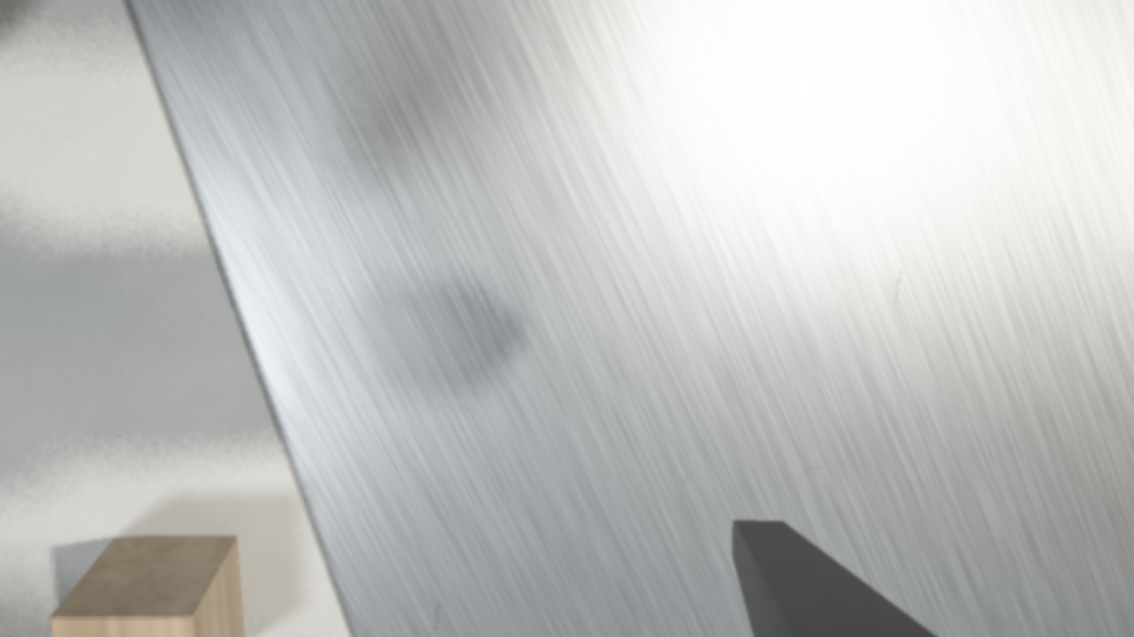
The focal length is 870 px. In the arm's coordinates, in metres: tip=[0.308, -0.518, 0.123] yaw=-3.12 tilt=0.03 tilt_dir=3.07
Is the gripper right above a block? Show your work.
Block: at (156, 594)
Going straight down, the gripper lands at: (416, 325)
Offset right in the image ≈ -0.054 m
Offset up in the image ≈ -0.052 m
Image right, in the arm's axes = (cos(yaw), sin(yaw)) = (cos(-3.12), sin(-3.12)) = (-1.000, -0.022)
Image up, in the arm's axes = (-sin(yaw), cos(yaw)) = (0.022, -1.000)
Move = offset right × image right + offset up × image up = -0.054 × (-1.000, -0.022) + (-0.052) × (0.022, -1.000) = (0.053, 0.053) m
Target = tip + move = (0.308, -0.518) + (0.053, 0.053) = (0.361, -0.465) m
Length of the move = √(0.053² + 0.053²) = 0.075 m
Lined up (within 0.02 m)? 0.075 ≥ 0.02, so no
